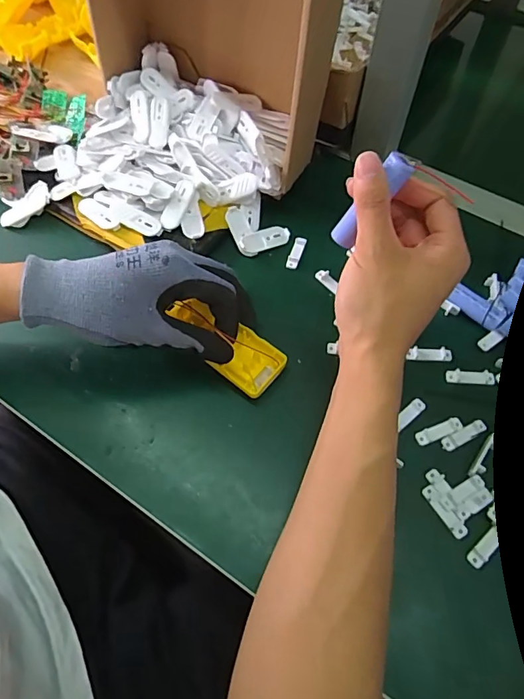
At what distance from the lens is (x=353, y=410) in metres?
0.270

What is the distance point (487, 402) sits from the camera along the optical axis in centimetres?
34.4

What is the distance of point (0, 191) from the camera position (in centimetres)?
44.9

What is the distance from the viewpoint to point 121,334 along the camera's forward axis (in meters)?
0.307

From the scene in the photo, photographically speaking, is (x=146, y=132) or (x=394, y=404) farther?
(x=146, y=132)

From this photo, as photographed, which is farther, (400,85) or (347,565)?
(400,85)

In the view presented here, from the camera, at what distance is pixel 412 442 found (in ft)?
1.090

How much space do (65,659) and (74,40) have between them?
645 millimetres

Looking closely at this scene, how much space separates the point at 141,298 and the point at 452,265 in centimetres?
19.6

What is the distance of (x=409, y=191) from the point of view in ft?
0.943

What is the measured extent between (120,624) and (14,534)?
0.123 m

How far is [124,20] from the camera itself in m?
0.423

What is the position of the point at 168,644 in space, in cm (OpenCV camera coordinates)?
(-7.6, 24.2, 37.5)

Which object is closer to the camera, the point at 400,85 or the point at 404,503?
the point at 404,503

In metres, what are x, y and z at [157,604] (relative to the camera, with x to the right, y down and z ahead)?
(-0.092, 0.224, 0.400)

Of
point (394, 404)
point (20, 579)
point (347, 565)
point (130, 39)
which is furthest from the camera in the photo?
point (130, 39)

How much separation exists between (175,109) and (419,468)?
1.273 ft

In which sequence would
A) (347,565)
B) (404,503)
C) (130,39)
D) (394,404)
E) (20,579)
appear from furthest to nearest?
(130,39)
(20,579)
(404,503)
(394,404)
(347,565)

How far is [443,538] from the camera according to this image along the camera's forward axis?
30.0 cm

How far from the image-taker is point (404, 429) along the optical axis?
1.105ft

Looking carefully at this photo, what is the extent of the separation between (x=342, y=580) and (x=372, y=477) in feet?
0.179

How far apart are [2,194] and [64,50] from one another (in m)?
0.248

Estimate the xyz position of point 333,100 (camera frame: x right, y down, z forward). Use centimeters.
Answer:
(6.8, -23.5, 43.0)
